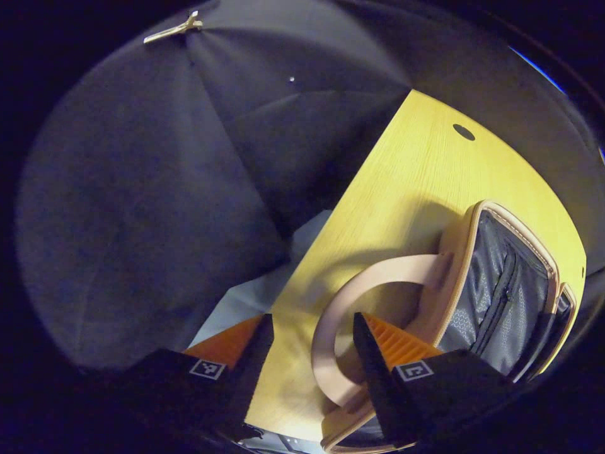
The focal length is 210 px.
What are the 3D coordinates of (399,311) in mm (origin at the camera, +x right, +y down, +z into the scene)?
(87, 87, 154)

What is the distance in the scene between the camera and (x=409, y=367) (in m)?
0.056

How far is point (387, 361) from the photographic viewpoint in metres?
0.069

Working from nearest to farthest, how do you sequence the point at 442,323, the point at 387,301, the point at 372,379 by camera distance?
the point at 372,379
the point at 442,323
the point at 387,301

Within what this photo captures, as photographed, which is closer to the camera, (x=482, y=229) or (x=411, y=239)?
(x=482, y=229)

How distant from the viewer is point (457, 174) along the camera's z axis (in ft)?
0.736

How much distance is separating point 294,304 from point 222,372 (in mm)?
111

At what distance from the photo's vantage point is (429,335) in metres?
0.100

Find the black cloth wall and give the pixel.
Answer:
(164, 176)

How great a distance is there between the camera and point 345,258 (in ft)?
0.600

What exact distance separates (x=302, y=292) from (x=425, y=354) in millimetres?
120

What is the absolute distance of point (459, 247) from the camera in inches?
4.83

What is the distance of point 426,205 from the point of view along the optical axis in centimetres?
20.5

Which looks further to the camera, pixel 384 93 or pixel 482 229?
pixel 384 93

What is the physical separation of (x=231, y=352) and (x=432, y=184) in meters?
0.282

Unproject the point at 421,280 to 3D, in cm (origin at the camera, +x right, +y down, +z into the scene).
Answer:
(9.2, 4.7, 13.2)

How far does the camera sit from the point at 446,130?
0.881ft

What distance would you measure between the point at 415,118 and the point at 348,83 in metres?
0.219
